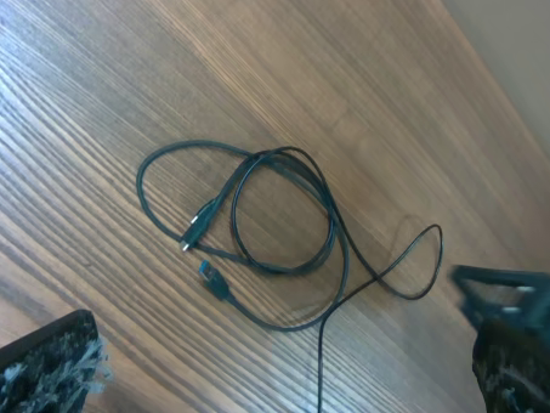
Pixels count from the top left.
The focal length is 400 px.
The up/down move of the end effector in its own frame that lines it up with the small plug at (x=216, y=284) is 0.15 m down.
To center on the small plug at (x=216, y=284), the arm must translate left.
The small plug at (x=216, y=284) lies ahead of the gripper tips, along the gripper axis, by 0.20 m.
